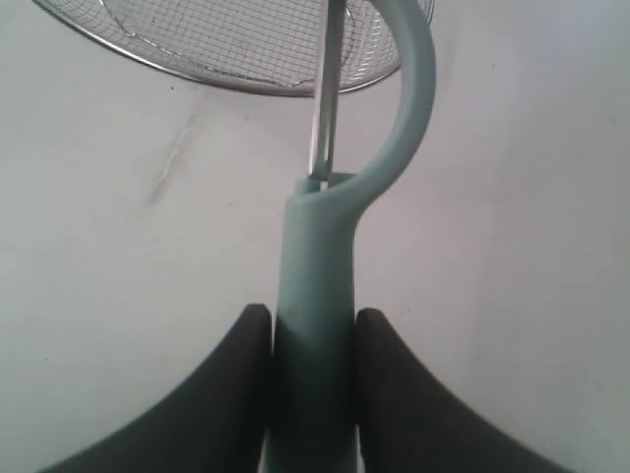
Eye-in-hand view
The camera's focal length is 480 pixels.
Prompt: Using depth, how far is the spot at (x=408, y=289) from the spot at (x=194, y=127)?
Response: Roughly 20.3 centimeters.

Prompt: Using depth, how far is the spot at (x=523, y=204) from the spot at (x=136, y=75)?
Response: Roughly 32.3 centimeters.

Prompt: Using depth, how far is the spot at (x=212, y=155) from the spot at (x=240, y=444)?
Response: Roughly 31.1 centimeters.

